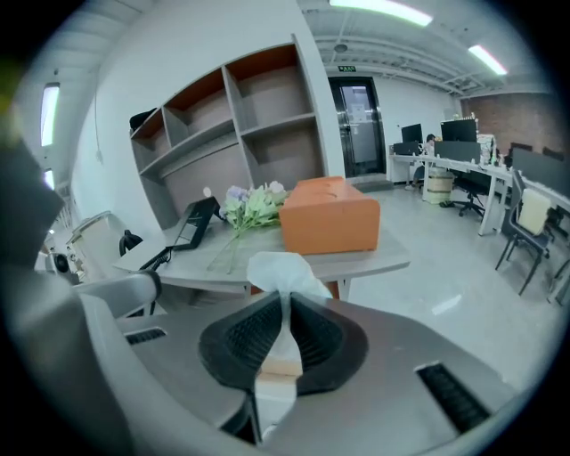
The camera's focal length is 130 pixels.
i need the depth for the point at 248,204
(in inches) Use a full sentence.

Along the camera's viewing axis, the point at 248,204 is 13.7 inches out.

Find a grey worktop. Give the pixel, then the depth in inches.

378,261, 6.6 inches

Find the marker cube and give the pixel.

I can't spot any marker cube.

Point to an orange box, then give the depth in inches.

330,217, 7.2 inches

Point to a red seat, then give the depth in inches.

I can't spot any red seat.

